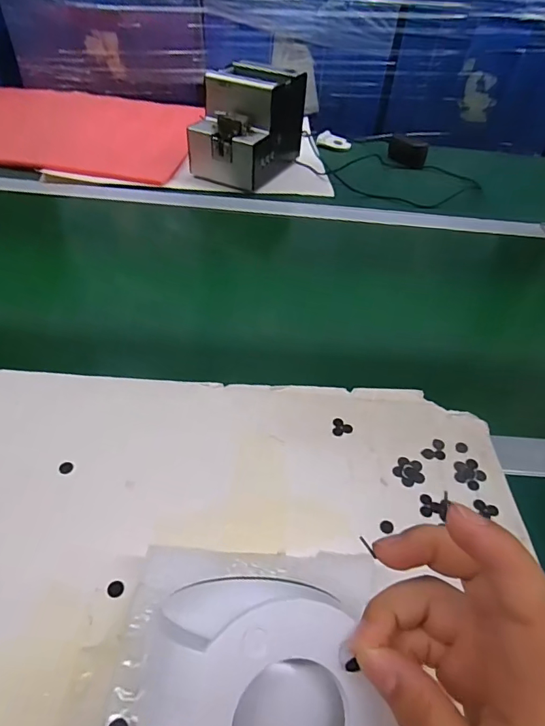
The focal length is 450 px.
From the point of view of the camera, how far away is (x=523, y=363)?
1281mm

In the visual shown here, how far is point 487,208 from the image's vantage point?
1.079 metres

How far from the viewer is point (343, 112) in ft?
3.384

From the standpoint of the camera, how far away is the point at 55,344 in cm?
139.9

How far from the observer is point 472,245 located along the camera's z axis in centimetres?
121.3

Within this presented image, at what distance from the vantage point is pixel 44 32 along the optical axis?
94.1 centimetres

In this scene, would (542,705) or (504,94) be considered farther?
(504,94)

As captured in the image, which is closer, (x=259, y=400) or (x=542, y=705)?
(x=542, y=705)

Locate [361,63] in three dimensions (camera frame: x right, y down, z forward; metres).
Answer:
(0.193, -0.650, 0.967)

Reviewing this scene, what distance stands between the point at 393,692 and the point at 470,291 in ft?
4.125

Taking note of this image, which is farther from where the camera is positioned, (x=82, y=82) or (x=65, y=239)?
(x=65, y=239)

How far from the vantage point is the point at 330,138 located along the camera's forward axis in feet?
3.062

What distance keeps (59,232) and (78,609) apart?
120.7 centimetres

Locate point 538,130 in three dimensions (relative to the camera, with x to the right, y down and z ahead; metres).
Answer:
(0.620, -0.542, 1.040)

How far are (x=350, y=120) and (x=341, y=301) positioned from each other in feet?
1.545

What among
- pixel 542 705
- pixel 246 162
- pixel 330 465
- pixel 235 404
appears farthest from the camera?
pixel 246 162

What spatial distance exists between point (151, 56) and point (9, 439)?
936 millimetres

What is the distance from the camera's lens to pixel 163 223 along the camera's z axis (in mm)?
1305

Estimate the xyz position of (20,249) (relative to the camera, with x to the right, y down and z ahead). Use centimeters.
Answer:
(-69.7, -31.5, 123.5)

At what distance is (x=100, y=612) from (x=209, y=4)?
1.078 m

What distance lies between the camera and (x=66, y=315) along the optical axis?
1.383 m

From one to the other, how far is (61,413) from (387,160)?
80.0 centimetres

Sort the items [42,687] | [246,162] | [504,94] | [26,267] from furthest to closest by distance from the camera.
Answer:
[26,267] → [504,94] → [246,162] → [42,687]
